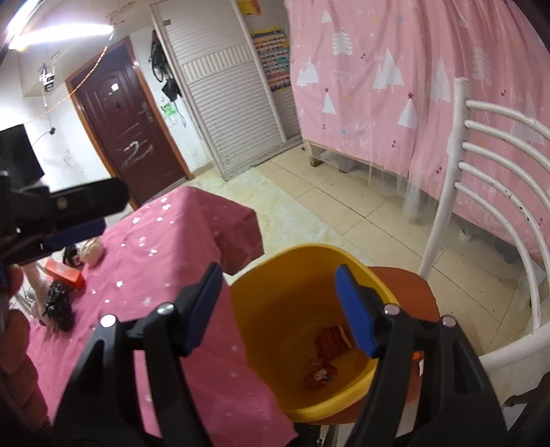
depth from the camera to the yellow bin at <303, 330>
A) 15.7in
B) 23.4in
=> A) 15.7in
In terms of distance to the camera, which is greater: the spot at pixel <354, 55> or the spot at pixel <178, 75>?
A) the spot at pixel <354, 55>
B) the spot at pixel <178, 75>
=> B) the spot at pixel <178, 75>
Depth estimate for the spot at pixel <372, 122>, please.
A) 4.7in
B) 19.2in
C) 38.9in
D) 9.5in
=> C) 38.9in
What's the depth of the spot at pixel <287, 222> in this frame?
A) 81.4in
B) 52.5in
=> B) 52.5in
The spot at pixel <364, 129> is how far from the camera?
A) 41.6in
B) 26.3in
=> A) 41.6in
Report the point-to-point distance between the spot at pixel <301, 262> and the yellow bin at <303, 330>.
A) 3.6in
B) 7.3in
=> B) 7.3in
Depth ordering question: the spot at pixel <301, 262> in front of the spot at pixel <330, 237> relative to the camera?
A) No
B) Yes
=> B) Yes
